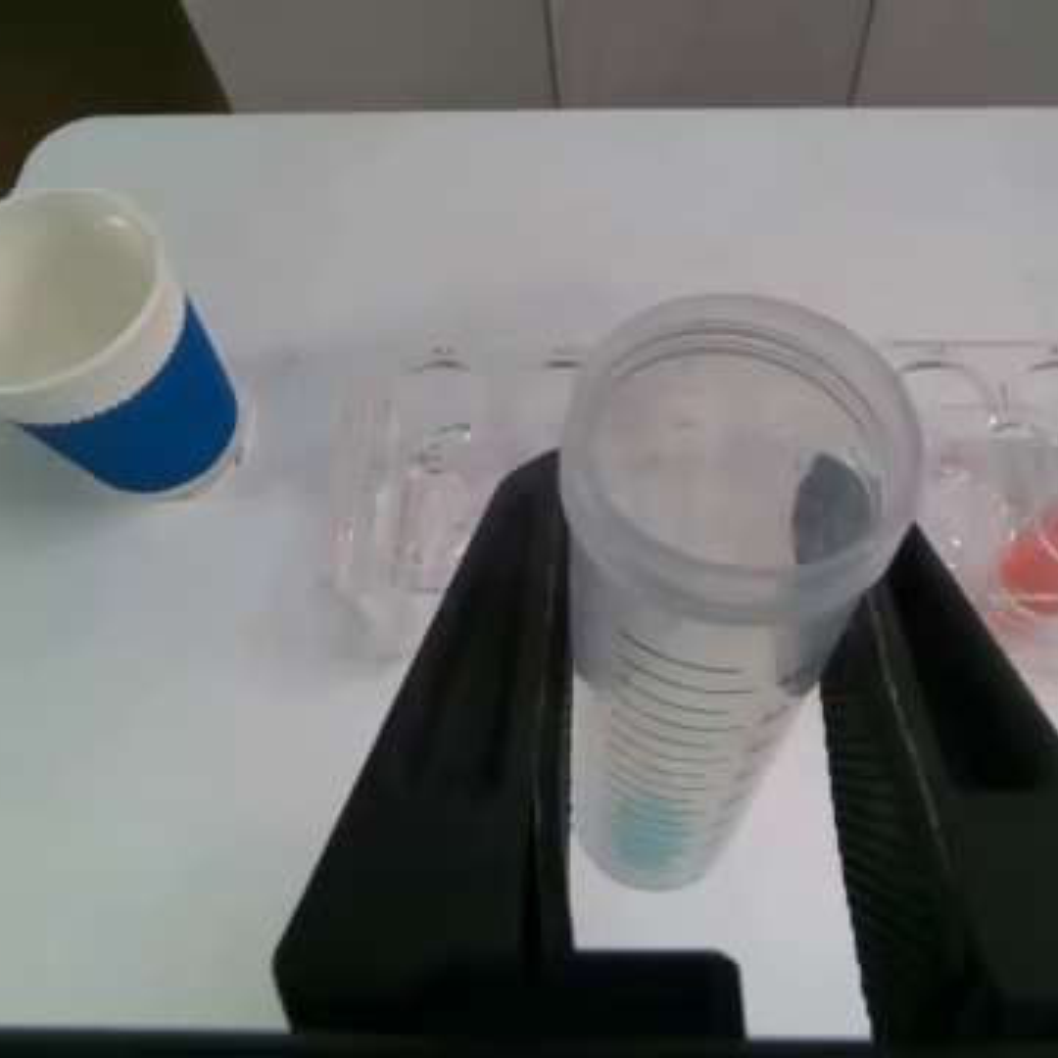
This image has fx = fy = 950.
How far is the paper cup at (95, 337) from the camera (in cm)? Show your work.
Real size ≈ 7.2 cm
Endpoints: (35, 436), (159, 233)
Size in the image = sqrt((159 - 35)^2 + (436 - 233)^2) = 238 px
Depth = focal length * real size / size in the image = 950 * 7.2 / 238 = 28.7 cm
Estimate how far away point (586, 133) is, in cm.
41.5
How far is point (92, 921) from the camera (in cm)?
29.3
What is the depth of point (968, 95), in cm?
112.4
